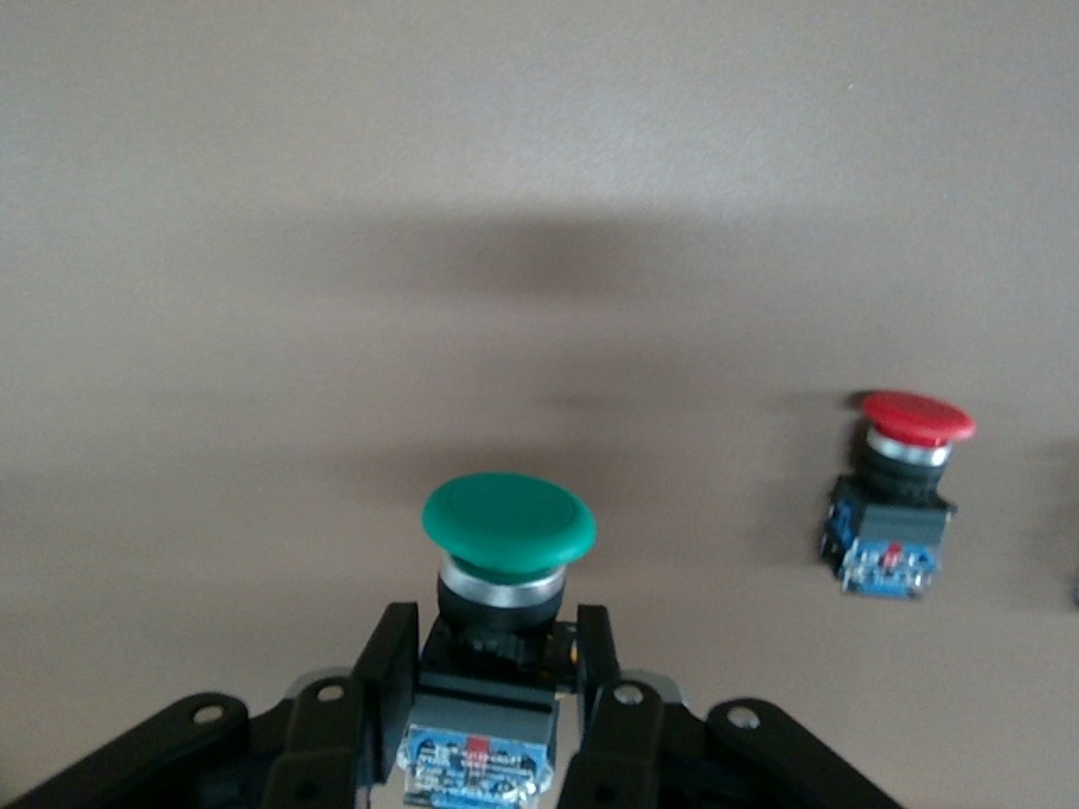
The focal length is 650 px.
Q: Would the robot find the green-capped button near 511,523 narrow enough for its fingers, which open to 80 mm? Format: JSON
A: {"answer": true}
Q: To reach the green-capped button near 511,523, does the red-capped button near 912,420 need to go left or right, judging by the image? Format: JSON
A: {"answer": "left"}
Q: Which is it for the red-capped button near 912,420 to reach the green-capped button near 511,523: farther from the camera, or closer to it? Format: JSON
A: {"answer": "closer"}
